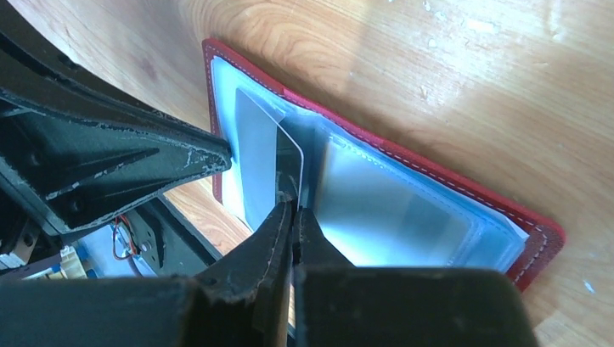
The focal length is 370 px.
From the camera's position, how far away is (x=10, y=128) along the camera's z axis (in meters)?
0.138

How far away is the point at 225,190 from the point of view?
21.3 cm

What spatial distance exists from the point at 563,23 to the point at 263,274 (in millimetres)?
87

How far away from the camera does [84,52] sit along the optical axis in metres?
0.289

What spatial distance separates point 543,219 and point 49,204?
0.598 feet

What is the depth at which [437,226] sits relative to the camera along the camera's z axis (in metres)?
0.118

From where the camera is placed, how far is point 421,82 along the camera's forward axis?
110mm

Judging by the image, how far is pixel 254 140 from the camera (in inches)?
6.39

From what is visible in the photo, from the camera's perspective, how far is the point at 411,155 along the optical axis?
11.8cm

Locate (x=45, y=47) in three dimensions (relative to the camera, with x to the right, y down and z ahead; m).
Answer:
(-0.107, -0.052, 0.147)

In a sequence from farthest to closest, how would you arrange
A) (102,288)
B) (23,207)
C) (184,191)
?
(184,191) > (23,207) > (102,288)

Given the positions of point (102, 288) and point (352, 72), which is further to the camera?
point (352, 72)

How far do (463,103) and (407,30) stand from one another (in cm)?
2.7

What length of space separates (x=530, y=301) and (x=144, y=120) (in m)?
0.164

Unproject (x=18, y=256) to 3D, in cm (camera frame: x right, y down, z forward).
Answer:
(-11.6, 3.3, 14.6)

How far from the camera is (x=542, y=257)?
104 millimetres

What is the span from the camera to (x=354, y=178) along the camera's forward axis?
0.136 meters

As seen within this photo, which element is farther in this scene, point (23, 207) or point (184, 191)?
point (184, 191)

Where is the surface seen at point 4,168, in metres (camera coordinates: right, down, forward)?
(-0.114, -0.002, 0.136)

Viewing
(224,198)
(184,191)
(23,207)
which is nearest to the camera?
(23,207)

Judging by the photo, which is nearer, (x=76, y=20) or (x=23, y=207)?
(x=23, y=207)

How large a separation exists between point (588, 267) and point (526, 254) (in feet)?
0.049

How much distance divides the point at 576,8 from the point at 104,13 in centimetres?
25.8
